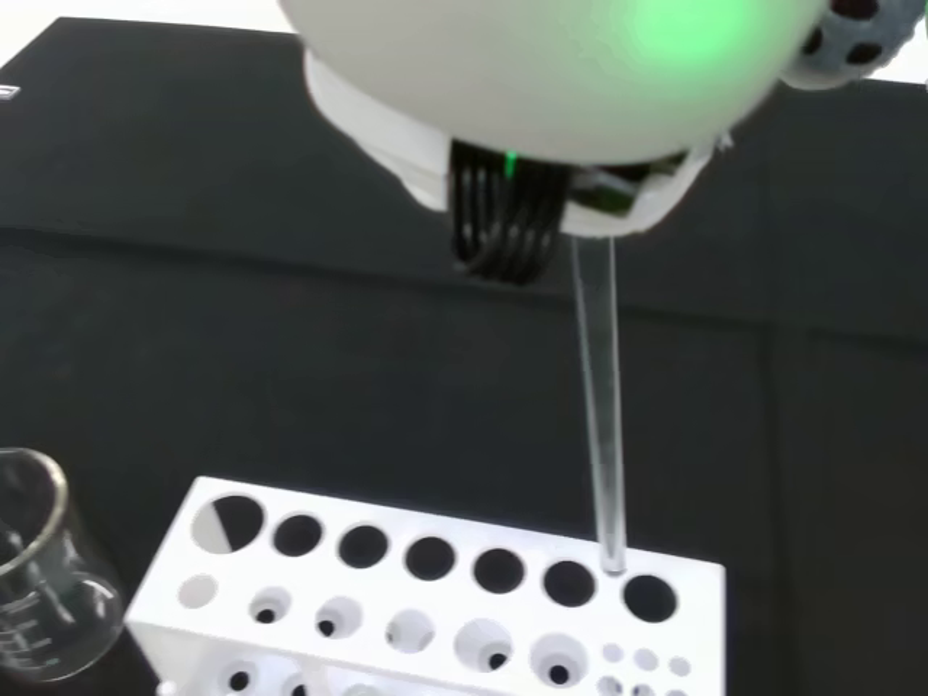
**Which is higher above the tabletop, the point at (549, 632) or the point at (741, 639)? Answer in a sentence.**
Of the point at (549, 632) and the point at (741, 639), the point at (549, 632) is higher.

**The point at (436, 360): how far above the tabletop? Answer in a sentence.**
Measured up from the tabletop, the point at (436, 360) is at 0.0 cm.

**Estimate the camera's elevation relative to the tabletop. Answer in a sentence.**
The lens's height over the tabletop is 40.9 cm.

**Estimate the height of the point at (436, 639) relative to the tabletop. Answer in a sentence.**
The point at (436, 639) is 8.1 cm above the tabletop.

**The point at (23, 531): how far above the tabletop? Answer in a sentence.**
Measured up from the tabletop, the point at (23, 531) is at 4.8 cm.

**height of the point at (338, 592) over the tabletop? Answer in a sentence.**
Relative to the tabletop, the height of the point at (338, 592) is 8.4 cm.

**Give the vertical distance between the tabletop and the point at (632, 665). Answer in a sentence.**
Measured up from the tabletop, the point at (632, 665) is at 7.5 cm.

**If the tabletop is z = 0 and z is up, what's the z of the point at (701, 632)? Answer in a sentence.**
Measured up from the tabletop, the point at (701, 632) is at 7.6 cm.

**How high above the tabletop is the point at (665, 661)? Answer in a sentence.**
Measured up from the tabletop, the point at (665, 661) is at 7.5 cm.

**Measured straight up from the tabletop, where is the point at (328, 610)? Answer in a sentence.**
Measured up from the tabletop, the point at (328, 610) is at 7.7 cm.

